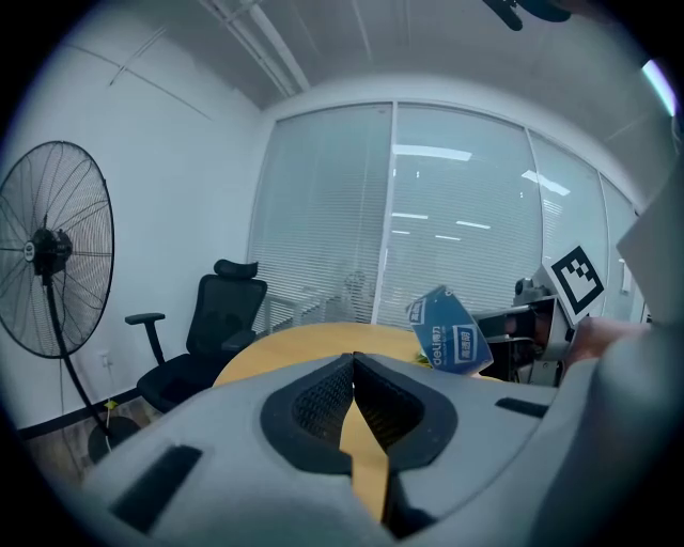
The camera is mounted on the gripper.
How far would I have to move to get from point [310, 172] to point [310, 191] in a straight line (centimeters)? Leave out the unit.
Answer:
15.5
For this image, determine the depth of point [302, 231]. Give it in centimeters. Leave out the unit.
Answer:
105.8
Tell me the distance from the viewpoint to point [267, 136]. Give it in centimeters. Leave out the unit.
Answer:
111.2
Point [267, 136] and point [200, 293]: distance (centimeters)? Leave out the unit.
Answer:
142.3
